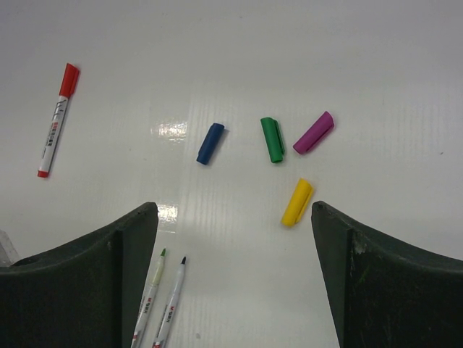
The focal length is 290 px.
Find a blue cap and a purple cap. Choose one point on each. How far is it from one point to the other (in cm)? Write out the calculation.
Blue cap: pixel (215, 130), depth ≈ 27.1 cm
Purple cap: pixel (323, 125), depth ≈ 24.2 cm
Offset in the image plane ≈ 9.4 cm
Depth offset = 27.1 − 24.2 = 2.9 cm
Straight-line distance = √(offset in the image plane² + depth offset²) = √(9.4² + 2.9²) = 9.8 cm
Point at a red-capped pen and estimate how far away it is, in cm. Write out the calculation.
Pixel: (71, 72)
Edges: (44, 177), (73, 66)
Span in the image = √((73 − 44)² + (177 − 66)²) = 115 px
Actual span ≈ 13.9 cm
Depth = focal length × actual span / span in the image = 290 × 13.9 / 115 = 35.1 cm
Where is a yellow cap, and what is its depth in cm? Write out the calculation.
Pixel: (304, 190)
Edges: (287, 226), (308, 182)
Span in the image = √((308 − 287)² + (226 − 182)²) = 49 px
Actual span ≈ 4.1 cm
Depth = focal length × actual span / span in the image = 290 × 4.1 / 49 = 24.3 cm
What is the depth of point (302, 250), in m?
0.240
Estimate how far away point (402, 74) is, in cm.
23.8
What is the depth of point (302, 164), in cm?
25.1
